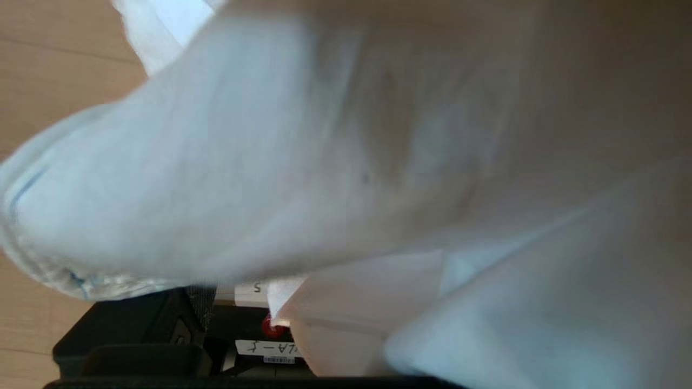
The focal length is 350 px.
Prompt: Is it the point at (99,67) or the point at (44,339) that's farther from the camera?
Response: the point at (44,339)

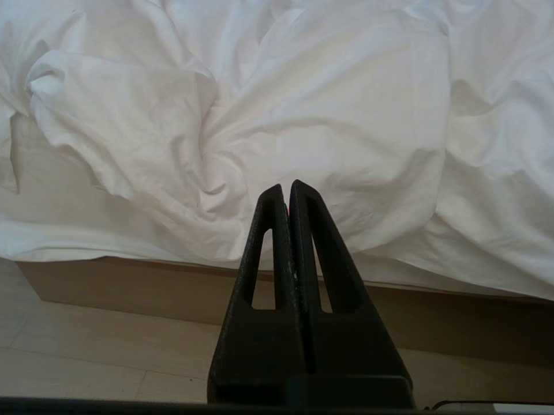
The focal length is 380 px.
Prompt: Is it the point at (18,24) or the bed at (126,282) that's farther from the camera?
Response: the bed at (126,282)

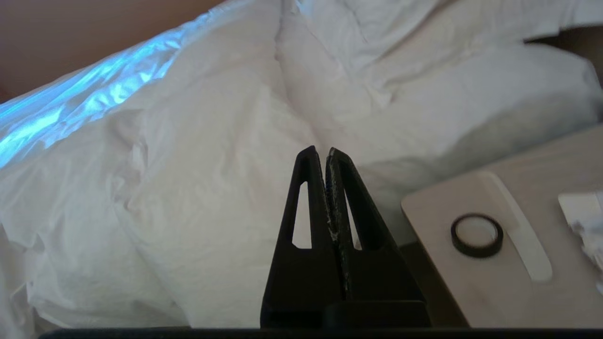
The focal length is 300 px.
Prompt: Is it the light bedside table at (484,286) or the point at (490,112) that's farther from the camera?
Response: the point at (490,112)

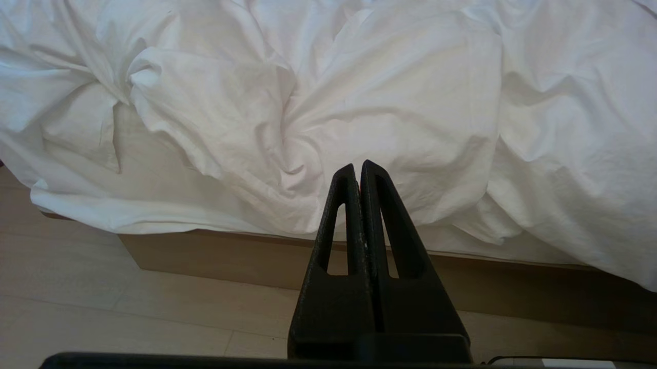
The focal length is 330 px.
Prompt: Is it the floor at (103,302) or the point at (143,100) that's farther from the camera?
Response: the floor at (103,302)

